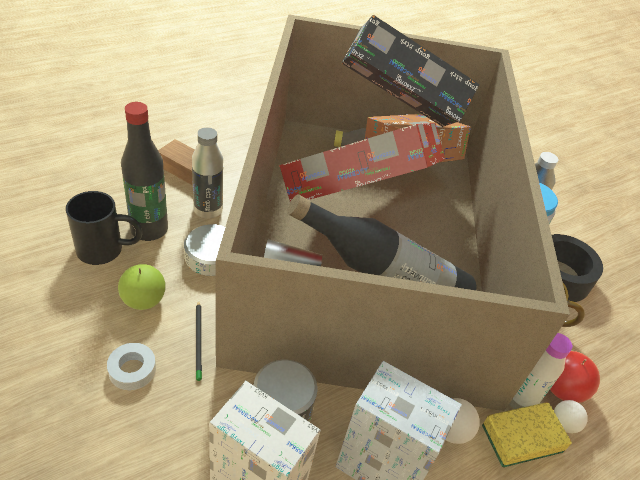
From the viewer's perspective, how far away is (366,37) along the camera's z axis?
3.071ft

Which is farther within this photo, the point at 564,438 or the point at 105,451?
the point at 564,438

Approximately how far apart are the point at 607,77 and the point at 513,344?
3.547 feet

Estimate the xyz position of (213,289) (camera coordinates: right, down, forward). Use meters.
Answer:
(-0.161, 0.075, 0.932)

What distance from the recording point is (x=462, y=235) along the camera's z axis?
1.08 metres

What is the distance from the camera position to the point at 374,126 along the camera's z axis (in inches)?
40.93

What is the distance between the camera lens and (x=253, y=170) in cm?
79.9

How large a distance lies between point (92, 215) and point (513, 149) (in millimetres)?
654

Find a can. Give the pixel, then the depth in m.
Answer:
[203, 248], 0.940 m

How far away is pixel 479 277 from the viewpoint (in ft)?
3.32

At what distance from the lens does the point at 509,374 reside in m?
0.79

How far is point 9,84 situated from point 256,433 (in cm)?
96.3

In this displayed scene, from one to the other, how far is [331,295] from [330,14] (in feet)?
3.62

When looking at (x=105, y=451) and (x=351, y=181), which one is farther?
(x=351, y=181)

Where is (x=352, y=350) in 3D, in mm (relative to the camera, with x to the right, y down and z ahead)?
(41, 140, 781)

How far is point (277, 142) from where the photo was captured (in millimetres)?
1134

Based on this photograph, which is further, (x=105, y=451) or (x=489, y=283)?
(x=489, y=283)

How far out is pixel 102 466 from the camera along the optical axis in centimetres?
73.0
